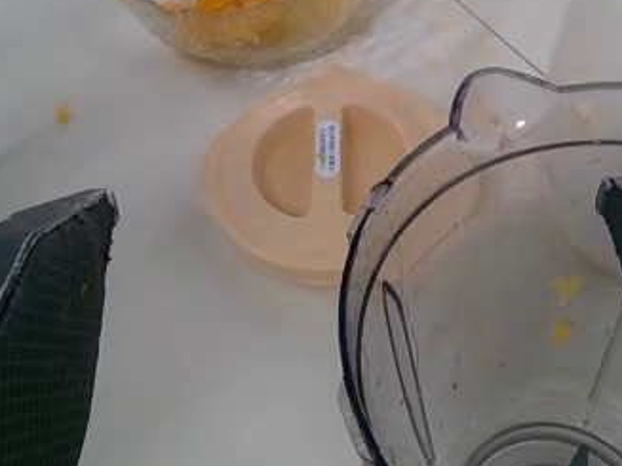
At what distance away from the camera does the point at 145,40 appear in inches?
19.14

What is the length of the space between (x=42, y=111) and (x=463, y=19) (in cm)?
27.0

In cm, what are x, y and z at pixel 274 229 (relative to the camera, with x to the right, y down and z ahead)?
(-1.7, -0.2, 37.0)

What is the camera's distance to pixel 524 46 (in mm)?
451

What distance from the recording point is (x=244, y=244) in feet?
1.194

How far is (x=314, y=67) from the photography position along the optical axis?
0.455 m

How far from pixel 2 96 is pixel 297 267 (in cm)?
24.5

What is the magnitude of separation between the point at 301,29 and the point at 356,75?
0.047 m

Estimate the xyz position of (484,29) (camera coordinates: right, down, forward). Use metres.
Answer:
(0.108, -0.127, 0.465)

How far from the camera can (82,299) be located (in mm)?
87

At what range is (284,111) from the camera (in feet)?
1.319

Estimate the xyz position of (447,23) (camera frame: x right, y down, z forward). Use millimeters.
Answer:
(87, -133, 472)

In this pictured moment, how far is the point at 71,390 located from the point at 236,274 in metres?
0.295

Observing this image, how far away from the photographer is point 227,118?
0.439m

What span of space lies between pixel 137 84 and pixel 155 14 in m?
0.054

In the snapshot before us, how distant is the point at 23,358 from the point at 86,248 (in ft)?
0.075

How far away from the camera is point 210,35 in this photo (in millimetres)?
426

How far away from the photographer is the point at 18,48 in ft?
1.637
